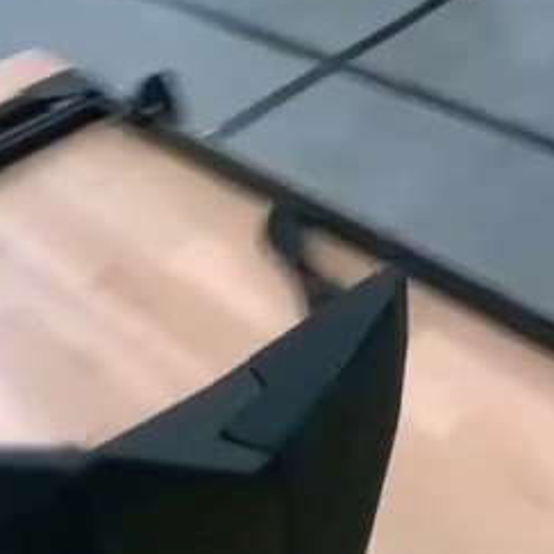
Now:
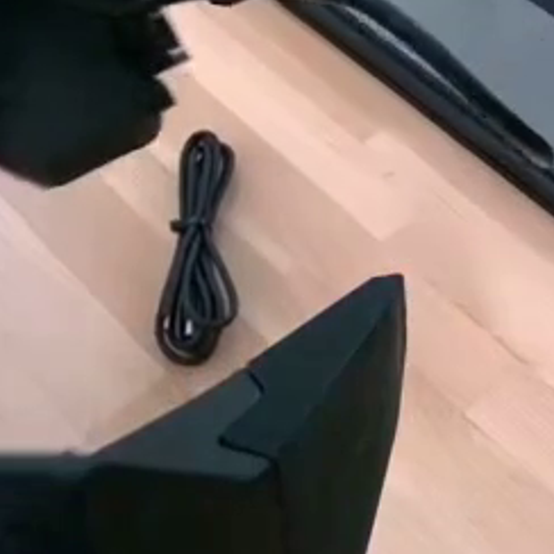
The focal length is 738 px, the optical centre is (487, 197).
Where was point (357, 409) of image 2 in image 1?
on the gripper
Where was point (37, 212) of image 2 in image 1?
hidden
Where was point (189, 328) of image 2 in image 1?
out of view
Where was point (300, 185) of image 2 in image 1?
hidden
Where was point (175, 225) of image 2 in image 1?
hidden
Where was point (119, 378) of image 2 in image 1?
out of view
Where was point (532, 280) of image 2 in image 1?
out of view
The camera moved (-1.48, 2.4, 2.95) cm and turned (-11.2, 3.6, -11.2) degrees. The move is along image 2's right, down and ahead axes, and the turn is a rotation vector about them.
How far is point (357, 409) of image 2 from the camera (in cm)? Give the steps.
Match in image 1: it moves with the camera, so can't triangulate
Estimated depth ≈ 8.0 cm
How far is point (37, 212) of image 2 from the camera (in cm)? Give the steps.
Match in image 1: hidden, so can't triangulate
Estimated depth ≈ 42.5 cm
